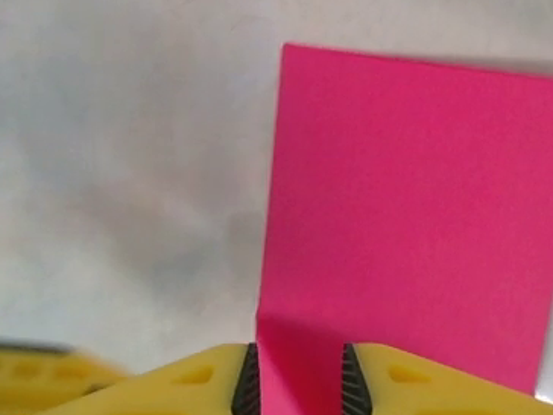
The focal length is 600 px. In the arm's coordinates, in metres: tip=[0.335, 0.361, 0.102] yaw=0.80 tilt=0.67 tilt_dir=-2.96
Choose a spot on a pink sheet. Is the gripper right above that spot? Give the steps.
Pink sheet: pixel (424, 175)
Where the gripper would land: (473, 244)
Gap right in the picture ≈ -0.015 m
Gap up in the picture ≈ 0.019 m
Picture right, in the arm's axes = (cos(yaw), sin(yaw)) = (cos(0.80), sin(0.80)) = (0.697, 0.717)
Picture up, in the arm's axes = (-sin(yaw), cos(yaw)) = (-0.717, 0.697)
Move = gap right × picture right + gap up × picture up = -0.015 × (0.697, 0.717) + 0.019 × (-0.717, 0.697) = (-0.024, 0.002) m
New position = tip + move = (0.335, 0.361) + (-0.024, 0.002) = (0.311, 0.363) m
Length of the move = √((-0.024)² + 0.002²) = 0.024 m
Lined up (within 0.02 m)? 0.024 ≥ 0.02, so no
